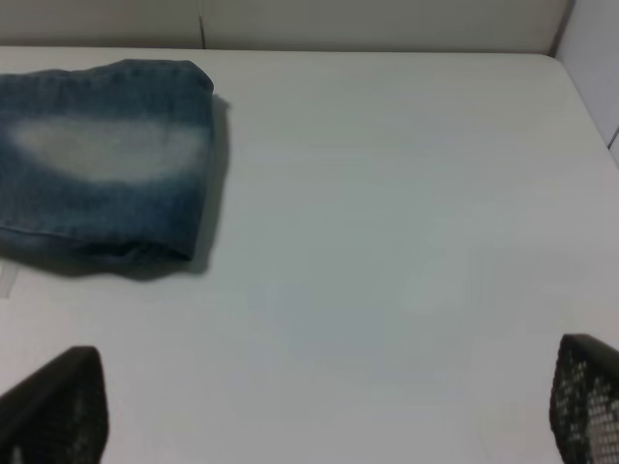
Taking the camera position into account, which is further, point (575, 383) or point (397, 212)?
point (397, 212)

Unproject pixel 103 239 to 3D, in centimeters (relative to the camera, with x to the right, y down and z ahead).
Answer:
(-15.0, 0.5, 42.6)

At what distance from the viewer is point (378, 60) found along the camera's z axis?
0.671 meters

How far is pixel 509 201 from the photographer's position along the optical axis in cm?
53.2

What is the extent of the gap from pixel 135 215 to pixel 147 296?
0.203 feet

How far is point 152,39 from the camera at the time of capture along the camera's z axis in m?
0.672

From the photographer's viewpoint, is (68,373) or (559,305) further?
(559,305)

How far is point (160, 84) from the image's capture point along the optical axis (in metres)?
0.566

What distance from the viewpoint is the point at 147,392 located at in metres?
0.394

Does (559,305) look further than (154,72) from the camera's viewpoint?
No

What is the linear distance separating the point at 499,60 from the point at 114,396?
548 millimetres

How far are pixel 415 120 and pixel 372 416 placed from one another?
0.323 meters

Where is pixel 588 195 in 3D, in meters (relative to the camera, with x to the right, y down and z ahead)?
(0.253, -0.034, 0.544)

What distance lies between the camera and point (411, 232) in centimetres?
50.1

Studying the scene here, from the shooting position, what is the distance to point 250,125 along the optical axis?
58.4cm

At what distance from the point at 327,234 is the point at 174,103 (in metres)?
0.193

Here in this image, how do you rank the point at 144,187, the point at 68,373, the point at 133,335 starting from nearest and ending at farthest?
the point at 68,373
the point at 133,335
the point at 144,187

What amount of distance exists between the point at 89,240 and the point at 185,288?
77 mm

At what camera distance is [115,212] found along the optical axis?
1.483 ft

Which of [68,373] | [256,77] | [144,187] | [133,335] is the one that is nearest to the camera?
[68,373]

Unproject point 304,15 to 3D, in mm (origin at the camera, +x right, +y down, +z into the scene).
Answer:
(-9, -240, 658)

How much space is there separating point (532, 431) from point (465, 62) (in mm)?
435

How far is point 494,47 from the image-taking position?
69.6 cm
